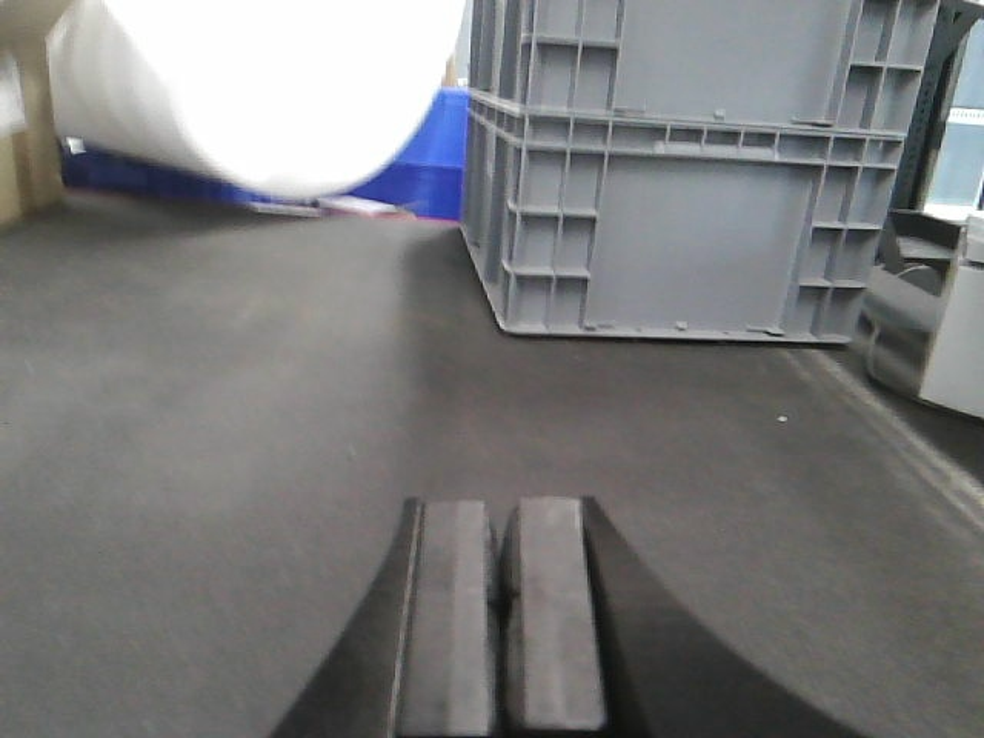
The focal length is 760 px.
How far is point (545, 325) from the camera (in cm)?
81.0
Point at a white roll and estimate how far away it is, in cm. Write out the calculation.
Position in the image: (285, 99)
Edge pixels: (54, 99), (431, 99)
Size in the image = 431 − 54 = 377 px
Physical size ≈ 61.1 cm
Depth = focal length × physical size ÷ size in the image = 760 × 61.1 ÷ 377 = 123.2 cm
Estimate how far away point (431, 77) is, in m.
1.381
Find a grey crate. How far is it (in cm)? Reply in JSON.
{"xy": [777, 62], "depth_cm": 73.7}
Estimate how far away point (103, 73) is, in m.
1.117
